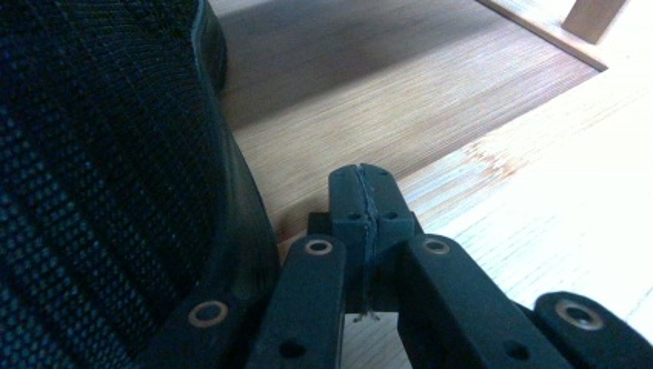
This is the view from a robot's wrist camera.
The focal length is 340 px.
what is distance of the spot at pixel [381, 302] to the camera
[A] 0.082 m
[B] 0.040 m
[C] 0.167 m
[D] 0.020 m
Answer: [A]
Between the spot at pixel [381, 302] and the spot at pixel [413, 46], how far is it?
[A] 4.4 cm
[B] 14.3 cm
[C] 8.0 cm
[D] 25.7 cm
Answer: [B]
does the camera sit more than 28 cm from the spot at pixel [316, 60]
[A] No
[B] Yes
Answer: [A]
